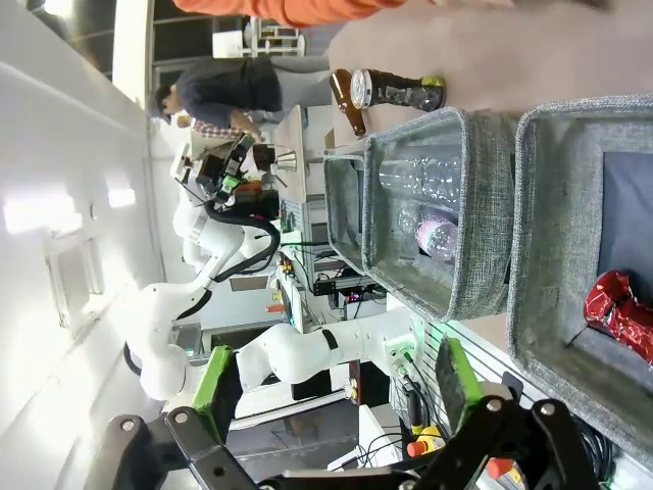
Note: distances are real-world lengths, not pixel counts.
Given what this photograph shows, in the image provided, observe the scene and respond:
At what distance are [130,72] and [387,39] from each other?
5428 mm

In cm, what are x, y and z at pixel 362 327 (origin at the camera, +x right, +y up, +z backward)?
(9.3, -19.5, -94.8)

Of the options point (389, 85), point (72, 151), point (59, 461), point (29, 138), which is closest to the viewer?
point (389, 85)

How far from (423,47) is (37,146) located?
2.791 metres

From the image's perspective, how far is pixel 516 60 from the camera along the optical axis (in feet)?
1.099

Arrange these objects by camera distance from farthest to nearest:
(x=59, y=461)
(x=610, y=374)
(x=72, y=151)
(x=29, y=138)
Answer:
(x=72, y=151) → (x=29, y=138) → (x=59, y=461) → (x=610, y=374)

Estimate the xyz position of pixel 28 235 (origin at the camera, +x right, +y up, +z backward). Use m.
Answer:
(-2.011, 0.115, -1.902)

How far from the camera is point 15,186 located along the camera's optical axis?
5.813 ft

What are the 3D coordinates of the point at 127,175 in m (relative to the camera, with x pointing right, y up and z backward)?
(-2.492, 0.963, -4.072)

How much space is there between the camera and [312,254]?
2295 millimetres

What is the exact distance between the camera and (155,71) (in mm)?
4908

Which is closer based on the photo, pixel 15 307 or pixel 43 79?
pixel 15 307

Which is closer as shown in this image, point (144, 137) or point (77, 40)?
point (77, 40)

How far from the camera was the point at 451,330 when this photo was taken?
31.59 inches

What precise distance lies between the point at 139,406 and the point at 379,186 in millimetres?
3757

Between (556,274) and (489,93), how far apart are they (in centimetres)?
23.4

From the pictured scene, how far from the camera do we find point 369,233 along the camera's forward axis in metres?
0.604

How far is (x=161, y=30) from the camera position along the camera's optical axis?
4.700m

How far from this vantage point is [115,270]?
11.202 ft

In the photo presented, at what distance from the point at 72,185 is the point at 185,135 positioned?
109.54 inches

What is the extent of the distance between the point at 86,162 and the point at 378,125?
3.277 meters

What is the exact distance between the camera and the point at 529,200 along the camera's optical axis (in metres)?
0.270

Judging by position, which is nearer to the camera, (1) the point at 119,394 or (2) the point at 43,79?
(2) the point at 43,79
